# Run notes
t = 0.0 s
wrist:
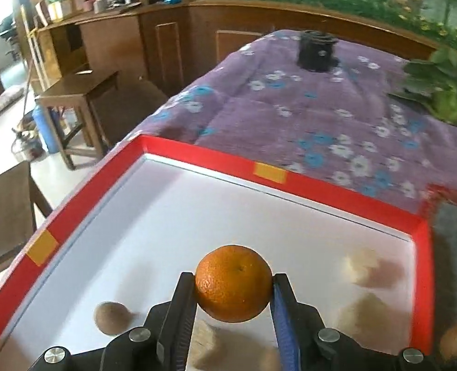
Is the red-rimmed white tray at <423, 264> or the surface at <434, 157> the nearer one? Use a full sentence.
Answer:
Looking at the red-rimmed white tray at <423, 264> and the surface at <434, 157>, what sits nearer the lens is the red-rimmed white tray at <423, 264>.
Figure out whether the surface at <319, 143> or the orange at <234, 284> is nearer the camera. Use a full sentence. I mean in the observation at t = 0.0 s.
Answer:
Looking at the orange at <234, 284> and the surface at <319, 143>, the camera sits closer to the orange at <234, 284>.
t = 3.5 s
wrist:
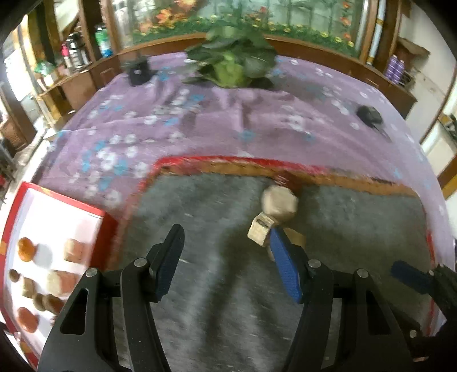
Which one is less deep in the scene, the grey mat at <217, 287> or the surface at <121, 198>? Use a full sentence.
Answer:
From the camera's viewpoint, the closer of the grey mat at <217, 287> and the surface at <121, 198> is the grey mat at <217, 287>.
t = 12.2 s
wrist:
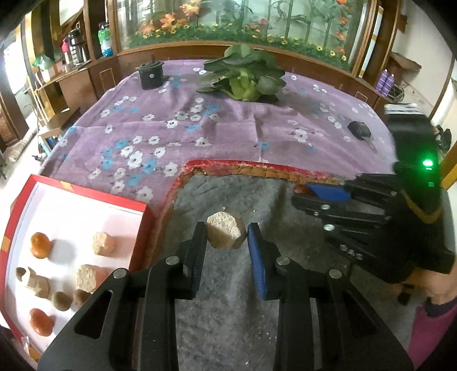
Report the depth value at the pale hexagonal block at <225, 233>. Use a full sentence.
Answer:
Measured from the camera, the pale hexagonal block at <225, 233> is 115 mm away.
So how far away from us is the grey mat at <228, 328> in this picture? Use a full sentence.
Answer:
The grey mat at <228, 328> appears at a camera distance of 114 mm.
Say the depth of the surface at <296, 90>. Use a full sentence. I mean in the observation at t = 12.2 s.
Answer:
From the lens, the surface at <296, 90> is about 400 mm away.
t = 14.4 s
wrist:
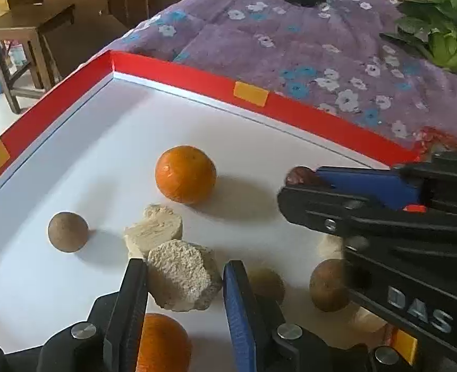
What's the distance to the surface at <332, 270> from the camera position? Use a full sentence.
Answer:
The surface at <332, 270> appears at a camera distance of 149 mm.
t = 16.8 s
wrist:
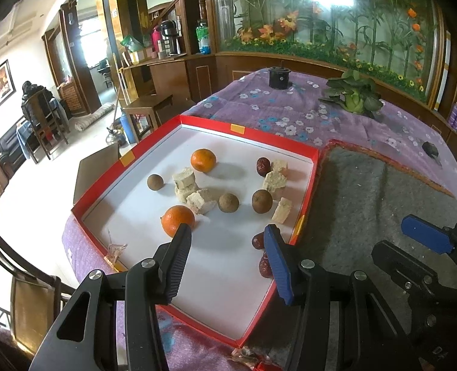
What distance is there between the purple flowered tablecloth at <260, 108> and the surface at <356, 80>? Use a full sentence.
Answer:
Going straight from the purple flowered tablecloth at <260, 108> to the surface at <356, 80> covers 266 mm.
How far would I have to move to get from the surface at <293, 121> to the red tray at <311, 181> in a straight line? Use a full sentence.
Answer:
The distance of the surface at <293, 121> from the red tray at <311, 181> is about 189 mm.
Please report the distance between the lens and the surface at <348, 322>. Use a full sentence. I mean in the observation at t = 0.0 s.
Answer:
Looking through the camera, the surface at <348, 322> is about 135 mm away.
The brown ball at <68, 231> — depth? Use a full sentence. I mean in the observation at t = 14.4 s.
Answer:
Relative to the camera, the brown ball at <68, 231> sits at a depth of 146 mm.
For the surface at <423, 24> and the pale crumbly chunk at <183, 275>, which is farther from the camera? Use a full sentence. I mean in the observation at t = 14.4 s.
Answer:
Comparing how far the surface at <423, 24> and the pale crumbly chunk at <183, 275> are from the camera, the farther is the surface at <423, 24>.
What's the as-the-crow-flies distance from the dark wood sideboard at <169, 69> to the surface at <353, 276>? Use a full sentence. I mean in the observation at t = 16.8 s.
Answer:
The straight-line distance between the dark wood sideboard at <169, 69> and the surface at <353, 276> is 1678 mm.
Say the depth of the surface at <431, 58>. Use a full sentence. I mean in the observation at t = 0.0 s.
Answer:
The distance between the lens and the surface at <431, 58> is 312 mm.
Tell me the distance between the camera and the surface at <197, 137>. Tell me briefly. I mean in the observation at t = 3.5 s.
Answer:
The camera depth at the surface at <197, 137> is 204 mm.
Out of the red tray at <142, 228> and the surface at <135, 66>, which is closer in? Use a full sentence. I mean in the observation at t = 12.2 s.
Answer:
Comparing the red tray at <142, 228> and the surface at <135, 66>, the smaller distance from the camera belongs to the red tray at <142, 228>.
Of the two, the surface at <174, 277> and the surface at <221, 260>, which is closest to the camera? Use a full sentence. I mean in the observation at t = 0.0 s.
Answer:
Of the surface at <221, 260> and the surface at <174, 277>, the one nearer the lens is the surface at <221, 260>.
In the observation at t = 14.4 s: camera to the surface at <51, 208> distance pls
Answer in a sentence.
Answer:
The distance from the camera to the surface at <51, 208> comes out to 173 mm.
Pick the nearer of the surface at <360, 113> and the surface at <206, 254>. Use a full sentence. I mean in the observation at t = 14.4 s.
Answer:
Between the surface at <360, 113> and the surface at <206, 254>, the one more in the foreground is the surface at <206, 254>.
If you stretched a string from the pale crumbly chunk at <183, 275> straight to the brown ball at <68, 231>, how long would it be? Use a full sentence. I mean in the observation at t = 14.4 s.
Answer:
Measured point to point, the pale crumbly chunk at <183, 275> and the brown ball at <68, 231> are 71 mm apart.
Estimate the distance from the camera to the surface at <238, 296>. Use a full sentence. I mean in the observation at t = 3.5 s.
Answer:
The photo places the surface at <238, 296> at a depth of 114 mm.
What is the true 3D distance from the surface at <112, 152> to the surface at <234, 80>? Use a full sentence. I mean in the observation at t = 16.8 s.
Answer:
Measured in 3D, the distance from the surface at <112, 152> to the surface at <234, 80> is 1075 mm.
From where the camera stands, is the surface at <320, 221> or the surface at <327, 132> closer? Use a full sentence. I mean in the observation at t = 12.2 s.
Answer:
Of the surface at <320, 221> and the surface at <327, 132>, the one in front from the camera's view is the surface at <320, 221>.
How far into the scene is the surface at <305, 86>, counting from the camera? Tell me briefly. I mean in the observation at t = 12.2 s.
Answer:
The depth of the surface at <305, 86> is 434 mm.
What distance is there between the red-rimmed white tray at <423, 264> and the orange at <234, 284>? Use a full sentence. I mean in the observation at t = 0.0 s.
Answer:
The actual distance between the red-rimmed white tray at <423, 264> and the orange at <234, 284> is close to 150 mm.
